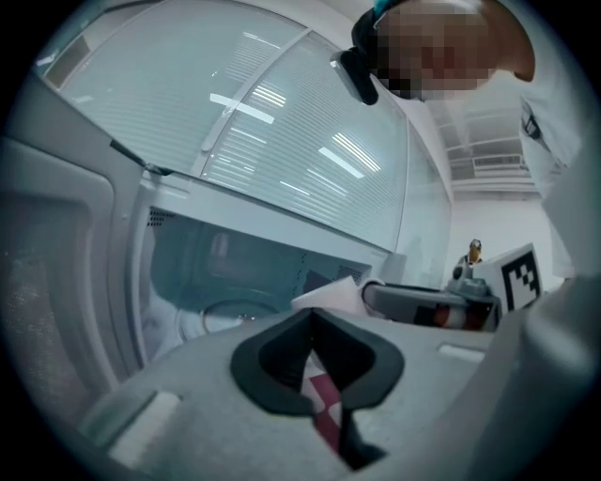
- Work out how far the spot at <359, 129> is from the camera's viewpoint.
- It's roughly 63 cm from the lens.
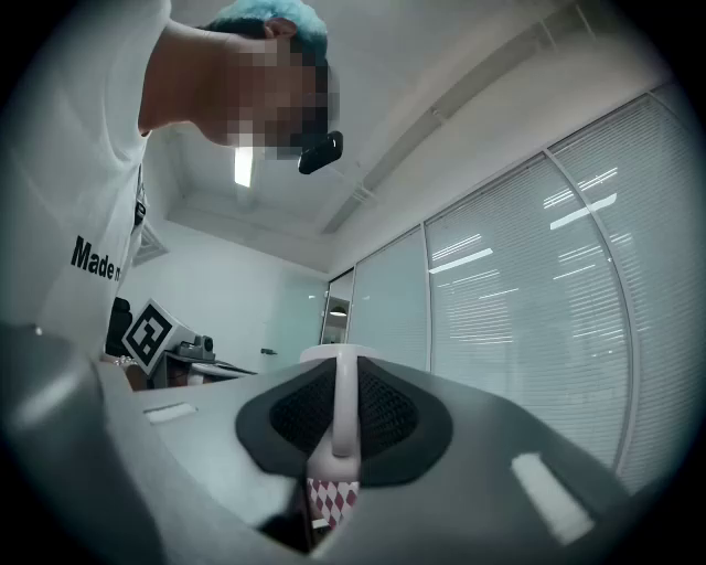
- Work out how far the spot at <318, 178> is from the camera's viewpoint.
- It's roughly 239 cm from the lens.
